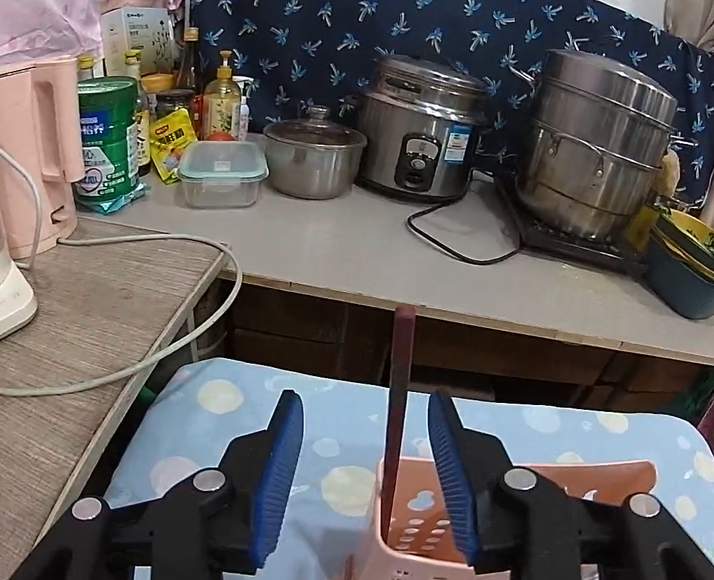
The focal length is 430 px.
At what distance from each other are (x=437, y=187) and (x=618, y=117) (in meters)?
0.356

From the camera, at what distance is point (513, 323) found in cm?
52.3

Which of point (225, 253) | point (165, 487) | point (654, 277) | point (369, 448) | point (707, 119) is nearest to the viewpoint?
point (165, 487)

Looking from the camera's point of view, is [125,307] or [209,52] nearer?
[125,307]

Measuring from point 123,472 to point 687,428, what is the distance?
662 mm

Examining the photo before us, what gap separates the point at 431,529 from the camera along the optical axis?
9.78 inches

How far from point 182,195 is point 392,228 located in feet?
1.203

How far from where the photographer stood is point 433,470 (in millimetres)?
216

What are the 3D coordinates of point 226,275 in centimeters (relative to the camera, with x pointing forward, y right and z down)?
(52.6, -16.7, -1.9)

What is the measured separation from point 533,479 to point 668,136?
2.567 feet

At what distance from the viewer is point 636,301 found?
0.633 metres

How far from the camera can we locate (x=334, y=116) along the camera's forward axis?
3.272 feet

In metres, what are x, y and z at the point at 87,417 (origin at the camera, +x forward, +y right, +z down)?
(0.275, -0.214, 0.101)

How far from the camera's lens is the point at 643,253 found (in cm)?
70.6

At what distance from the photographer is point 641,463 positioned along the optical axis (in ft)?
0.700

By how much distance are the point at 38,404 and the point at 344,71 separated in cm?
93.0

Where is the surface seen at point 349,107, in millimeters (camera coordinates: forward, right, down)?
(975, -19, -450)

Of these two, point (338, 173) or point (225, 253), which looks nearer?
point (225, 253)

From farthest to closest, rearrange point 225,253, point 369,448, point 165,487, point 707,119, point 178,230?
point 707,119, point 178,230, point 225,253, point 369,448, point 165,487

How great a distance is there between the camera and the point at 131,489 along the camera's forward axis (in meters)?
0.292

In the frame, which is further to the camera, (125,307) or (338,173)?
(338,173)

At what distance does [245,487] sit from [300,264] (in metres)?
0.490

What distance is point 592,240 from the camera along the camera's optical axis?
689 mm
